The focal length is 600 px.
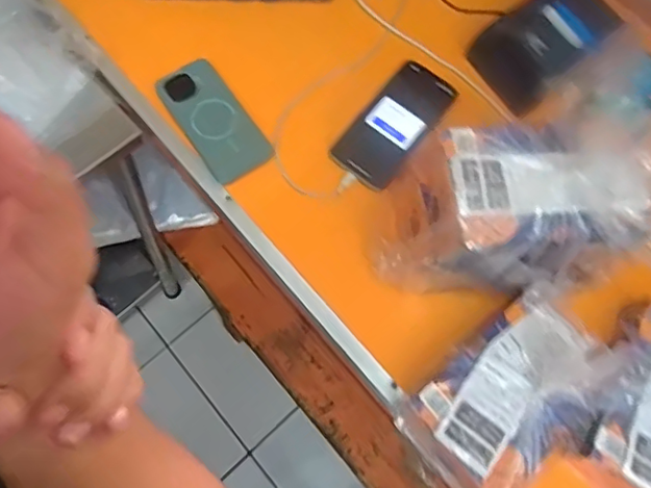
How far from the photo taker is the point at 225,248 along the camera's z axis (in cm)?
122.4

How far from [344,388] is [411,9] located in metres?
0.701

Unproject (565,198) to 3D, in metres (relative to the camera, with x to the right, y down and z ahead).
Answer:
(0.202, -0.042, 0.537)

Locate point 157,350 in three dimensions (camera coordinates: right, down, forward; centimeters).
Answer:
(-38.7, 23.6, 137.0)

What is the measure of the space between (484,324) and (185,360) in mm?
906

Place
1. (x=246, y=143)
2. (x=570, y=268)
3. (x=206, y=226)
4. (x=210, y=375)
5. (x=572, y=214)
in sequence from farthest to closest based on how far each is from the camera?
(x=210, y=375)
(x=206, y=226)
(x=246, y=143)
(x=570, y=268)
(x=572, y=214)

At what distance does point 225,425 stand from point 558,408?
925mm

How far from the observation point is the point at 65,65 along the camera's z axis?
68.0cm

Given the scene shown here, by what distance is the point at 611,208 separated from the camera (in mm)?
534

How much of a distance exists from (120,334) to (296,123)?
17.76 inches

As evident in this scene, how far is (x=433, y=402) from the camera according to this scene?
580 mm

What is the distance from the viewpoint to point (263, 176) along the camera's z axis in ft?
2.201

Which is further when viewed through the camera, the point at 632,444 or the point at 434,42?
the point at 434,42

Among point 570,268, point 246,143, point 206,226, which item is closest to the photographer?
point 570,268

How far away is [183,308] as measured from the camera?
1.416 m

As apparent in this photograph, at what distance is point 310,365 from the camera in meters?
1.208

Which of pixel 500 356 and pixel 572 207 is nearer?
pixel 572 207

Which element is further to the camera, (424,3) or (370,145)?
(424,3)

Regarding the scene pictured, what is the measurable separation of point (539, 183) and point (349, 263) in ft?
0.748

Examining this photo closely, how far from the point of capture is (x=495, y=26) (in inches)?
29.18

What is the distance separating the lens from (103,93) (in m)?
0.666

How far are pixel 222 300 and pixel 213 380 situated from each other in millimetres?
242

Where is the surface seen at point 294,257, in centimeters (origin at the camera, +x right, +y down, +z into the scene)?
(-3.8, 1.3, 67.9)
